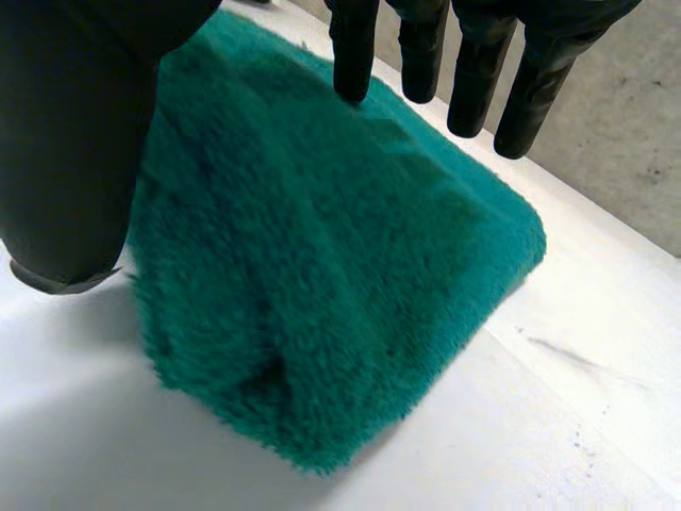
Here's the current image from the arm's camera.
Who is nearer to the camera, the spot at pixel <139, 422> or the spot at pixel <607, 435>?
[a] the spot at pixel <139, 422> [b] the spot at pixel <607, 435>
[a] the spot at pixel <139, 422>
Quick one: depth of the spot at pixel <644, 197>?
[a] 590 mm [b] 364 mm
[a] 590 mm
Guess how far the spot at pixel <113, 434> is from the lens.
[a] 27 mm [b] 100 mm [c] 52 mm [d] 14 mm
[b] 100 mm
Does the spot at pixel <509, 366> sit beyond the 300 mm mark from the camera?
[a] Yes [b] No
[b] No
